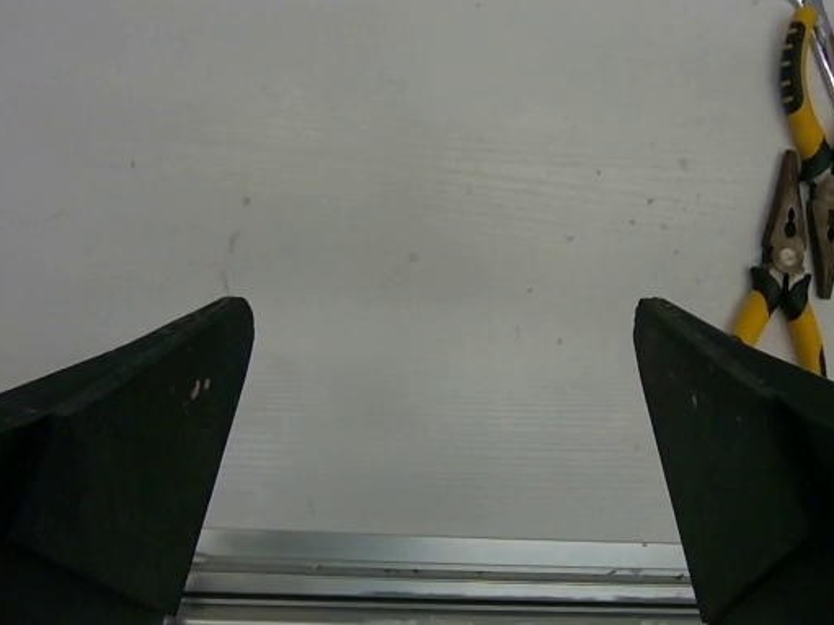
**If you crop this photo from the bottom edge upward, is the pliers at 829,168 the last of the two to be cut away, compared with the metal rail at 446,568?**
yes

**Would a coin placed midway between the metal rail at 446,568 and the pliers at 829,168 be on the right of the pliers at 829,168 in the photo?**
no

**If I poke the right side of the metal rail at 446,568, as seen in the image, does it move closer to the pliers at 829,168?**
no

